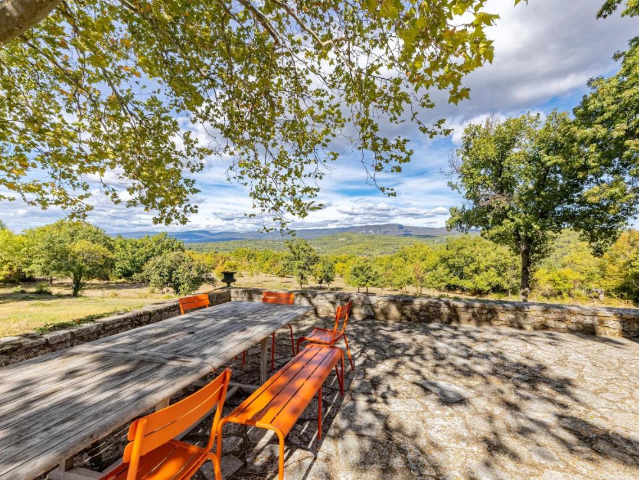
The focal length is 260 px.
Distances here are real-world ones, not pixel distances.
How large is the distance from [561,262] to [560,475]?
59.4 metres

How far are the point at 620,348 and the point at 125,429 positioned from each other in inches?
292

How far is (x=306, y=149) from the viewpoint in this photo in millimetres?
4763

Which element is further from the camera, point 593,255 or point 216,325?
point 593,255

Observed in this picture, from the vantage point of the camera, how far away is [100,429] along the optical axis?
1237mm

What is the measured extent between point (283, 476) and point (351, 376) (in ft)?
5.62

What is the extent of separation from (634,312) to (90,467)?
8.58 m

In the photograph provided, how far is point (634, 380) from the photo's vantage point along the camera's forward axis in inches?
131

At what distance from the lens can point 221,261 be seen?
52467mm

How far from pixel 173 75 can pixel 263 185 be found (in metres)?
2.17

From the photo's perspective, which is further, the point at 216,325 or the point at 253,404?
the point at 216,325

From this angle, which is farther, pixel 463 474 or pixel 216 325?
pixel 216 325

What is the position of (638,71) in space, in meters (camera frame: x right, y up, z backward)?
(9.49, 5.00, -7.42)

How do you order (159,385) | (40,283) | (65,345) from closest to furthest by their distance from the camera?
(159,385)
(65,345)
(40,283)

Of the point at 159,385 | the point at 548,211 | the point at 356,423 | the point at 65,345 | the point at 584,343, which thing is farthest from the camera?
the point at 548,211

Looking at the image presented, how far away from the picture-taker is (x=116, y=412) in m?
1.36

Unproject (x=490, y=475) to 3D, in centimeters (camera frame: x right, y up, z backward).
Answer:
(133, -182, -197)

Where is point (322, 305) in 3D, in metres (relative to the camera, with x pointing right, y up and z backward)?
(0.11, -1.64, -6.54)

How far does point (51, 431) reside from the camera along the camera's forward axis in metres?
1.21

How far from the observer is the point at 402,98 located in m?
3.42

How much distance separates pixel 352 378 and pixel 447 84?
3458 mm

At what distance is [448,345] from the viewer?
4528 mm

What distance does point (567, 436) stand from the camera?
2.36 meters
